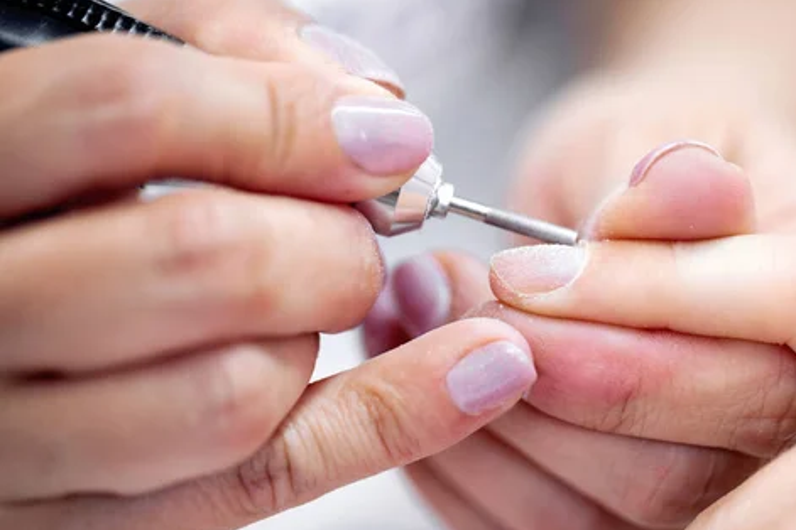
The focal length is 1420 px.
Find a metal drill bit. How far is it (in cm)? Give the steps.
Location: (514, 221)
Endpoints: (448, 203), (577, 240)
Size in pixels = sqrt((577 - 448)^2 + (240 - 203)^2) = 134 px
Physical size: about 2.2 cm
Depth = focal length * physical size / size in pixels = 1420 * 2.2 / 134 = 23.3 cm
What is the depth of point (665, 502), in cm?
25.0
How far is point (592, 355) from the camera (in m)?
0.228
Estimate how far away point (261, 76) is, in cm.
20.2
